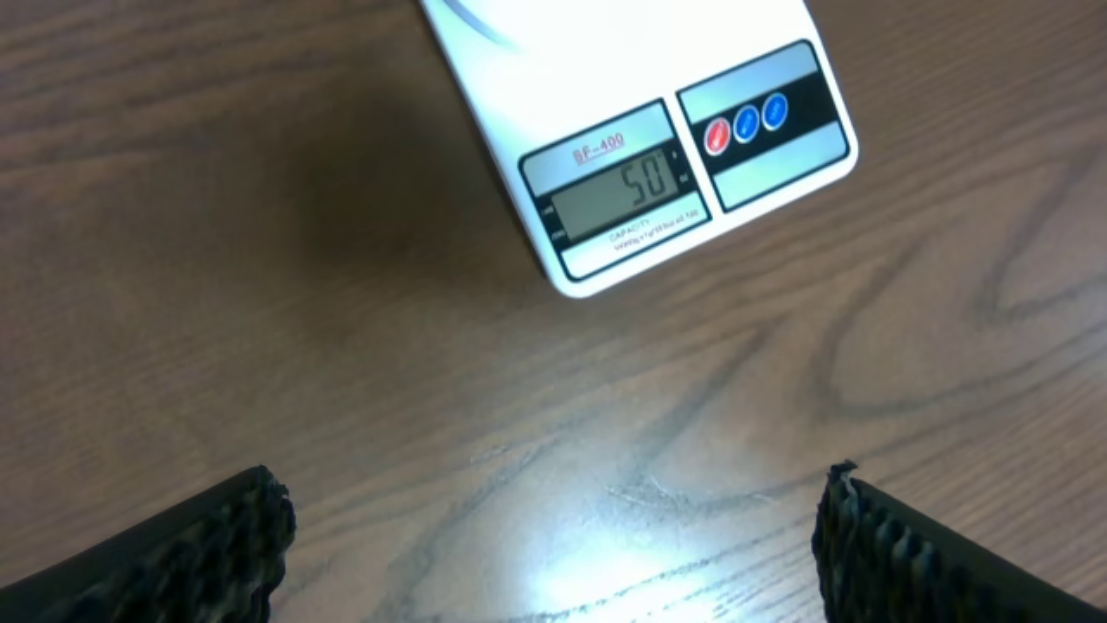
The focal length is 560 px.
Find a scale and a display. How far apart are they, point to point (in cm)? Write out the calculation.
Scale: at (659, 106), depth ≈ 23.2 cm
Display: at (632, 187), depth ≈ 23.1 cm
Difference across the image ≈ 3.6 cm
Depth difference = 23.2 − 23.1 = 0.1 cm
Distance = √(difference across the image² + depth difference²) = √(3.6² + 0.1²) = 3.6 cm
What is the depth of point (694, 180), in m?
0.236
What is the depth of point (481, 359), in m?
0.238
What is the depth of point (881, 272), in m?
0.263
